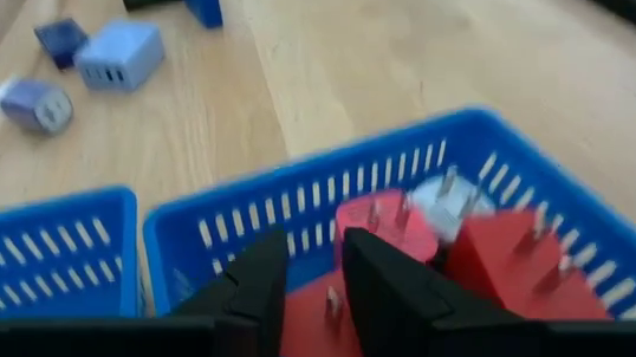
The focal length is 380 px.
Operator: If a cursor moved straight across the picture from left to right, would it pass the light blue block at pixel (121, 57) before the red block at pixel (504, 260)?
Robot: yes
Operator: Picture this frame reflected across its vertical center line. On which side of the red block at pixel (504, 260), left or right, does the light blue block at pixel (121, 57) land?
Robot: right
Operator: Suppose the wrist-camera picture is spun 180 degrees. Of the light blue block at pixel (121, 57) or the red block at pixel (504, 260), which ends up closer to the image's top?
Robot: the red block
